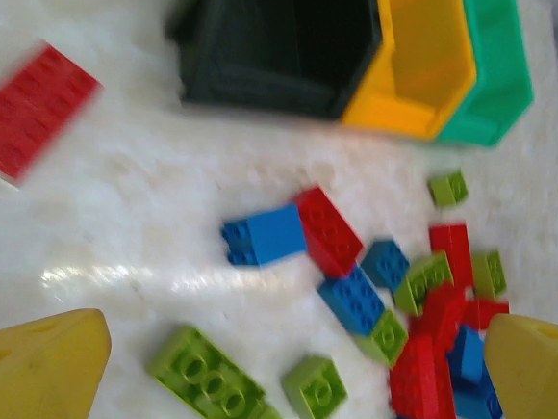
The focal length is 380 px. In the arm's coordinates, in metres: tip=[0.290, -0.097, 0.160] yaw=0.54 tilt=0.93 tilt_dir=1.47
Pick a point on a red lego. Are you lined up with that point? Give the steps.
Red lego: pixel (44, 95)
Where the gripper would land if lowered vertically: (129, 306)
Error right in the picture ≈ -0.056 m
Error up in the picture ≈ 0.100 m
Picture right, in the arm's axes = (cos(yaw), sin(yaw)) = (cos(0.54), sin(0.54)) = (0.858, 0.514)
Picture up, in the arm's axes = (-sin(yaw), cos(yaw)) = (-0.514, 0.858)
Move = error right × picture right + error up × picture up = -0.056 × (0.858, 0.514) + 0.100 × (-0.514, 0.858) = (-0.099, 0.057) m
New position = tip + move = (0.290, -0.097) + (-0.099, 0.057) = (0.191, -0.040) m
Length of the move = √((-0.099)² + 0.057²) = 0.114 m
Lined up (within 0.02 m)? 0.114 ≥ 0.02, so no
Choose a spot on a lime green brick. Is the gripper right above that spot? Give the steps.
Lime green brick: pixel (314, 387)
Where the gripper would land if lowered vertically: (129, 306)
Error right in the picture ≈ 0.114 m
Error up in the picture ≈ -0.052 m
Picture right, in the arm's axes = (cos(yaw), sin(yaw)) = (cos(0.54), sin(0.54)) = (0.858, 0.514)
Picture up, in the arm's axes = (-sin(yaw), cos(yaw)) = (-0.514, 0.858)
Move = error right × picture right + error up × picture up = 0.114 × (0.858, 0.514) + (-0.052) × (-0.514, 0.858) = (0.125, 0.014) m
New position = tip + move = (0.290, -0.097) + (0.125, 0.014) = (0.415, -0.083) m
Length of the move = √(0.125² + 0.014²) = 0.126 m
Lined up (within 0.02 m)? 0.126 ≥ 0.02, so no
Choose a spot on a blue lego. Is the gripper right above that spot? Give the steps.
Blue lego: pixel (266, 237)
Where the gripper would land if lowered vertically: (129, 306)
Error right in the picture ≈ 0.066 m
Error up in the picture ≈ 0.041 m
Picture right, in the arm's axes = (cos(yaw), sin(yaw)) = (cos(0.54), sin(0.54)) = (0.858, 0.514)
Picture up, in the arm's axes = (-sin(yaw), cos(yaw)) = (-0.514, 0.858)
Move = error right × picture right + error up × picture up = 0.066 × (0.858, 0.514) + 0.041 × (-0.514, 0.858) = (0.036, 0.069) m
New position = tip + move = (0.290, -0.097) + (0.036, 0.069) = (0.326, -0.028) m
Length of the move = √(0.036² + 0.069²) = 0.078 m
Lined up (within 0.02 m)? 0.078 ≥ 0.02, so no
